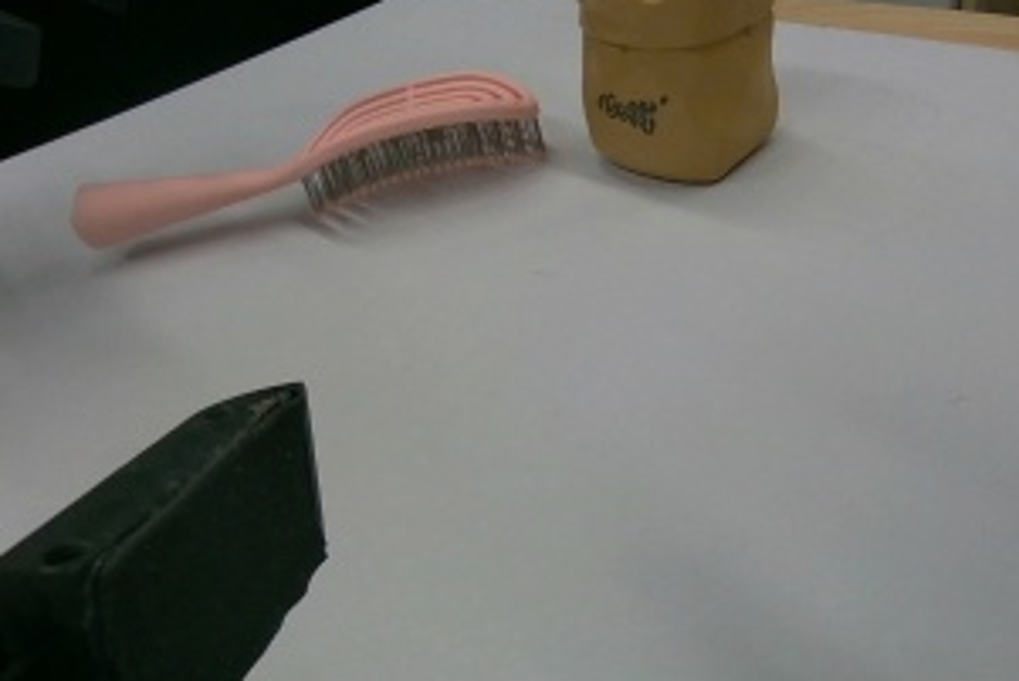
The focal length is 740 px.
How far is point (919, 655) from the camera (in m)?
0.15
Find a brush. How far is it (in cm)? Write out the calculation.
Location: (401, 133)
Edge pixels: (72, 222), (537, 103)
Size in pixels = sqrt((537 - 72)^2 + (222 - 103)^2) = 480 px
True size ≈ 22.6 cm
Depth = focal length * true size / size in pixels = 740 * 22.6 / 480 = 34.8 cm
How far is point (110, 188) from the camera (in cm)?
34.6
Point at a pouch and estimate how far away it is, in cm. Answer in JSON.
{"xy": [678, 69], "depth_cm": 27.8}
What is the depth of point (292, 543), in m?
0.08
